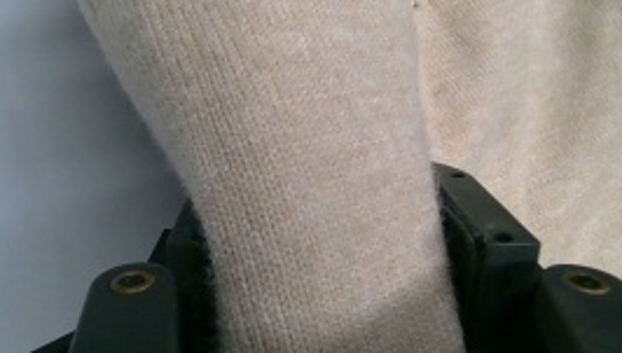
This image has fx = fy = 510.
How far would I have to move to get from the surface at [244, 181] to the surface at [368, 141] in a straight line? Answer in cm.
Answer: About 2cm, straight-line.
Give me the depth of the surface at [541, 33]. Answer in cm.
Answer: It's roughly 15cm from the lens.
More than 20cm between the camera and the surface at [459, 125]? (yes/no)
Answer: No.
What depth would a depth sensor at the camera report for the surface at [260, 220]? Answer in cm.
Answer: 7cm or so.
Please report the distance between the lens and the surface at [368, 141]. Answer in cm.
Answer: I'd estimate 8cm.
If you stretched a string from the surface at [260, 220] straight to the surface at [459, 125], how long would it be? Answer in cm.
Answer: Roughly 8cm in a straight line.
